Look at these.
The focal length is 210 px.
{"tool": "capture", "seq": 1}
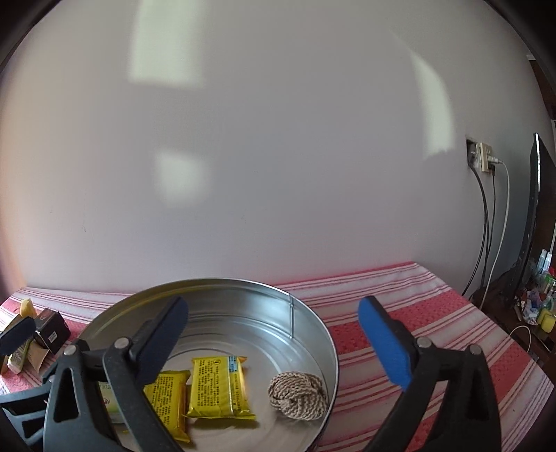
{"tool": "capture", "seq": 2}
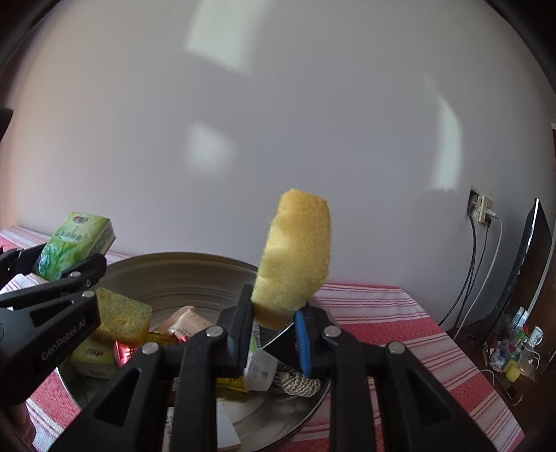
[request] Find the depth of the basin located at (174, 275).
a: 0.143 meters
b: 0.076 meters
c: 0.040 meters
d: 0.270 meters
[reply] d: 0.270 meters
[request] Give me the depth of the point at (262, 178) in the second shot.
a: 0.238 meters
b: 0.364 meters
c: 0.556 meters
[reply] b: 0.364 meters
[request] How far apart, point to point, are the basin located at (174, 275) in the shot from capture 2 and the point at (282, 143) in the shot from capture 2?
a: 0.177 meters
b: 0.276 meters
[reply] b: 0.276 meters
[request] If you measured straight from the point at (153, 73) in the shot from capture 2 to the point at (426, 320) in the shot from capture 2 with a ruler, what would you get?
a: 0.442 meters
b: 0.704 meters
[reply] b: 0.704 meters
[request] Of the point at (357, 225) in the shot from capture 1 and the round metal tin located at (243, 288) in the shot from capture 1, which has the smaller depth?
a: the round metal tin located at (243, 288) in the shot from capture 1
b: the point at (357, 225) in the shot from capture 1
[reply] a: the round metal tin located at (243, 288) in the shot from capture 1
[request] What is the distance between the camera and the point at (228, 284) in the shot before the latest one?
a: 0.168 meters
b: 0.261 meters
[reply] b: 0.261 meters
